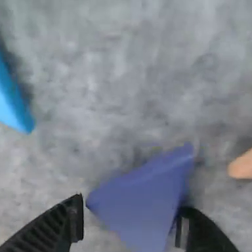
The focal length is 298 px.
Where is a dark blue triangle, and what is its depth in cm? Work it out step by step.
Location: (145, 197)
Edge pixels: (107, 180), (179, 207)
Apparent size = √((179 - 107)² + (207 - 180)²) = 77 px
Actual size ≈ 3.0 cm
Distance from the camera = focal length × actual size / apparent size = 298 × 3.0 / 77 = 11.6 cm
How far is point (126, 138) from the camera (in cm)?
10.7
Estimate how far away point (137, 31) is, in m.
0.09
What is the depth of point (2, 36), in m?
0.09
